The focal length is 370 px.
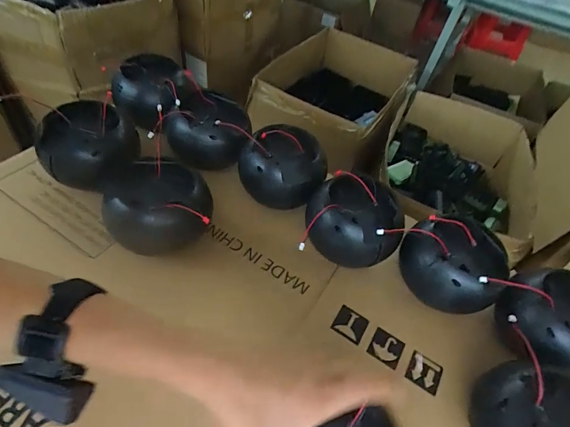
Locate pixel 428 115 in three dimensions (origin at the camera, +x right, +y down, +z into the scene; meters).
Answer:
(0.531, -0.364, 1.358)

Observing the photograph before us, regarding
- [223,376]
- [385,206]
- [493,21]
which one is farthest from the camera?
[493,21]

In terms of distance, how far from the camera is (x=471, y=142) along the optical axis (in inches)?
56.15

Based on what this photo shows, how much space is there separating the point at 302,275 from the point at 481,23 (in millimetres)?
2481

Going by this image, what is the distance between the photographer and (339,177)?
19.76 inches

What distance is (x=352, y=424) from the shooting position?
31.9 cm

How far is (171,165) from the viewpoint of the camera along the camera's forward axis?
1.587 ft

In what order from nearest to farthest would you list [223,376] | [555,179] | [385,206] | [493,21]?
[223,376]
[385,206]
[555,179]
[493,21]

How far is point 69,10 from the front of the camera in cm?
99.0

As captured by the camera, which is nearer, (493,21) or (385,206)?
(385,206)

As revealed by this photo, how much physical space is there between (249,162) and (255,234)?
10.4cm

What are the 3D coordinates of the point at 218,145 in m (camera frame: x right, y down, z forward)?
(-0.103, -0.106, 0.570)

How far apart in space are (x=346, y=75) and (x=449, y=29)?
1.749ft

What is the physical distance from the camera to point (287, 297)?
475 millimetres

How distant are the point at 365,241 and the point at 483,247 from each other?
0.518 feet

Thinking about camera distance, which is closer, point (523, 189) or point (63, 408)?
point (63, 408)

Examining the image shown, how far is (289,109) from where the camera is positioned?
1.142 metres

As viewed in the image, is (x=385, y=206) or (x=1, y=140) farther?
(x=1, y=140)

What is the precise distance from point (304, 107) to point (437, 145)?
47.5cm

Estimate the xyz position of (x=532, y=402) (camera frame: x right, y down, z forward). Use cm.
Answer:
(24.1, 18.4, 36.0)

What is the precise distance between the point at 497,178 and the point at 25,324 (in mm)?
1352

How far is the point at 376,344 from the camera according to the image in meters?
0.453

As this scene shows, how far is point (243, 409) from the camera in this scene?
0.270 meters
